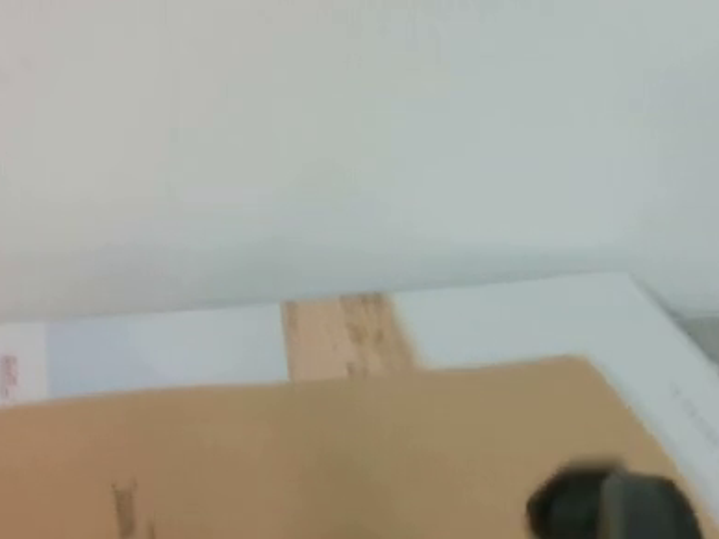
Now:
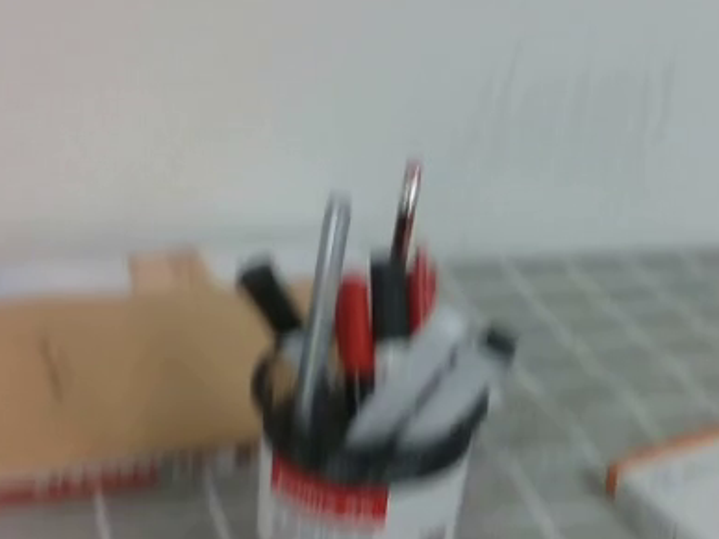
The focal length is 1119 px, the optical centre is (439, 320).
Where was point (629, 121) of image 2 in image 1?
out of view
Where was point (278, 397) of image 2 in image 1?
out of view
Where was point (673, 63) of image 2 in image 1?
out of view
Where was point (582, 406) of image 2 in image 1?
out of view
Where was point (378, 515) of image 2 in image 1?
out of view
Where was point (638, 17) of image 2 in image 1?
out of view
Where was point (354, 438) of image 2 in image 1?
out of view
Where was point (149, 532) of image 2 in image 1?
out of view
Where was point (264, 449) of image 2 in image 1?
out of view
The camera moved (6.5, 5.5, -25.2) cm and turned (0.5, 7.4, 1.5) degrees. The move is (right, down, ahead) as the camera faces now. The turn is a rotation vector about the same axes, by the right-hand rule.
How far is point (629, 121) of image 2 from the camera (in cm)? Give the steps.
Same point in image 1: out of view, so can't triangulate
Estimated depth: about 74.8 cm
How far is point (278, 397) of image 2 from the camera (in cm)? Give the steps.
Same point in image 1: out of view, so can't triangulate
Estimated depth: about 41.5 cm
